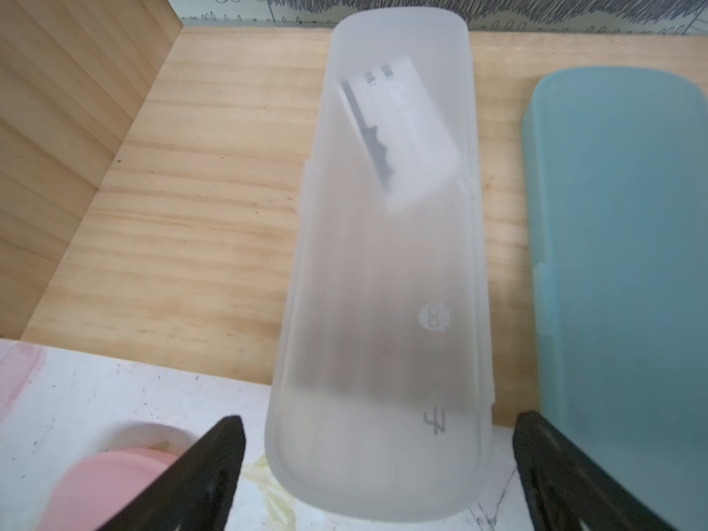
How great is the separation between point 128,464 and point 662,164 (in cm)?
28.8

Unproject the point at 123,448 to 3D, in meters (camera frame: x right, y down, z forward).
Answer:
(-0.134, 0.100, 0.186)

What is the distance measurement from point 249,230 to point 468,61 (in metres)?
0.134

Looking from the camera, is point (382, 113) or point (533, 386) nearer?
point (533, 386)

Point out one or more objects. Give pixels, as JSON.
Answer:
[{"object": "frosted clear case", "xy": [386, 322]}]

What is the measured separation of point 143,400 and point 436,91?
236 millimetres

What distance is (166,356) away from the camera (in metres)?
0.133

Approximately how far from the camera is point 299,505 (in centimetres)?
16.3

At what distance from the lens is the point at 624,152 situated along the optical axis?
11.7cm

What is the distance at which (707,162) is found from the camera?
0.361 feet

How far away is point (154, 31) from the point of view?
7.45 inches

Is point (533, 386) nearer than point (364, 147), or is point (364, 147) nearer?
point (533, 386)

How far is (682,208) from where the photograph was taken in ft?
0.346

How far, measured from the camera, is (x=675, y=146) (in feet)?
0.376

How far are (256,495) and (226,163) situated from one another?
0.168 m

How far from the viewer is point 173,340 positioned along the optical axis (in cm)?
13.5

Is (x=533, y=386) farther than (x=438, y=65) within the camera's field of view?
No

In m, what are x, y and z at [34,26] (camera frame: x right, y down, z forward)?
(-0.137, -0.096, 0.136)
